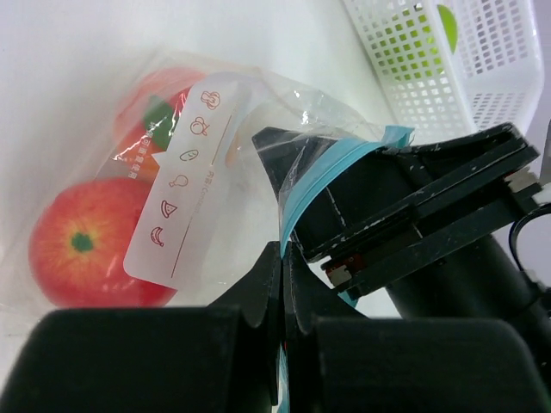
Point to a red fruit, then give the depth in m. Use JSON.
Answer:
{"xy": [87, 245], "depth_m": 0.180}

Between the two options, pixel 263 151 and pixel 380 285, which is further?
pixel 263 151

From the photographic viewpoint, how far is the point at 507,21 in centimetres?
45.9

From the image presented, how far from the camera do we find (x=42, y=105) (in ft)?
0.656

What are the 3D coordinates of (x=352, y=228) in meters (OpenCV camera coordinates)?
(0.031, 0.009, 0.145)

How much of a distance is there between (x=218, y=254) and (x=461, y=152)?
0.191 m

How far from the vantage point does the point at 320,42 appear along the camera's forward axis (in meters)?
0.345

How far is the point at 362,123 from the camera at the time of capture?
1.249 ft

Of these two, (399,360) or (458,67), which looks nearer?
(399,360)

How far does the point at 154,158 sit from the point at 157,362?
0.205 metres

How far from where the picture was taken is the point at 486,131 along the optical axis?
13.3 centimetres

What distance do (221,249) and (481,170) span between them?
0.641 ft

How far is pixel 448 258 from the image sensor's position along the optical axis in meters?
0.142

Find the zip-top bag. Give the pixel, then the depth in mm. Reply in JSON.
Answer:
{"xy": [284, 103], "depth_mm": 309}

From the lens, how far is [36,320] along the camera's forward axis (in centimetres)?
20.0

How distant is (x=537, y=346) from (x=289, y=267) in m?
0.109

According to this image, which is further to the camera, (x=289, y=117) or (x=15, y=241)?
(x=289, y=117)

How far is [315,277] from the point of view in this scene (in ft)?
0.329

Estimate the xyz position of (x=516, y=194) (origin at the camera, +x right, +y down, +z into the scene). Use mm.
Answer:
(89, -5, 126)
